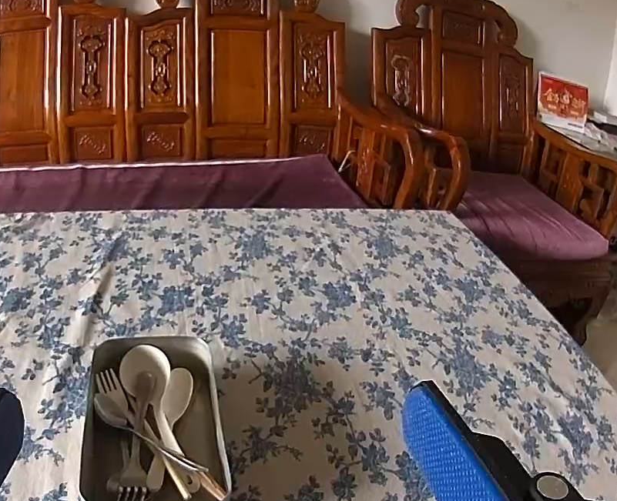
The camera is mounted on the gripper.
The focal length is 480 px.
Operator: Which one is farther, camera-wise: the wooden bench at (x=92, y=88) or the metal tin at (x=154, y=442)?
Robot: The wooden bench.
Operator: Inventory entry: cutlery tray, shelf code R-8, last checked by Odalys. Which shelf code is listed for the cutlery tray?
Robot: Shelf code R-8
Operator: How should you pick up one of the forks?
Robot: By the handle, avoiding the prongs
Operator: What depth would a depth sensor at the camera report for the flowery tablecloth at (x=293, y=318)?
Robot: 62.4 cm.
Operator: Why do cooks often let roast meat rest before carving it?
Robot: Resting lets the juices settle back into the meat, so less is lost when it is cut.
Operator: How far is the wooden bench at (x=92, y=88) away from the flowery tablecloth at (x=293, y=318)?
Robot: 111.7 cm.
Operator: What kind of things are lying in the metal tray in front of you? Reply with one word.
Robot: Cutlery
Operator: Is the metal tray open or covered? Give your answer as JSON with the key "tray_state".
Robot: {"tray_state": "open"}
